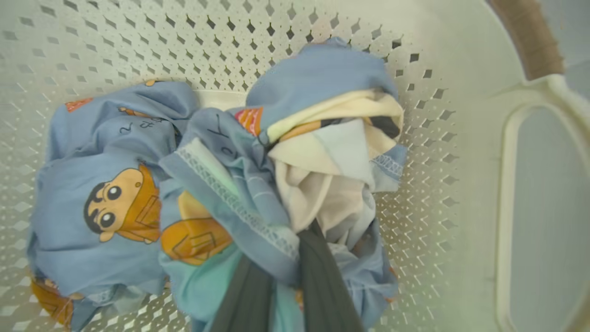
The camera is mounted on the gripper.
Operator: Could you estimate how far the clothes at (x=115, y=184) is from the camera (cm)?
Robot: 13.6 centimetres
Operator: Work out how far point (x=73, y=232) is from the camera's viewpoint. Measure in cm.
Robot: 12.5 centimetres
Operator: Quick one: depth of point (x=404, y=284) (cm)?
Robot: 13.9 centimetres
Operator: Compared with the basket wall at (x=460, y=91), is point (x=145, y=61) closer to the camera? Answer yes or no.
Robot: no
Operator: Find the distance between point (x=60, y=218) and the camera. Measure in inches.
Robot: 5.0 inches
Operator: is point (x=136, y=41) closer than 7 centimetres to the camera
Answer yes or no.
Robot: no
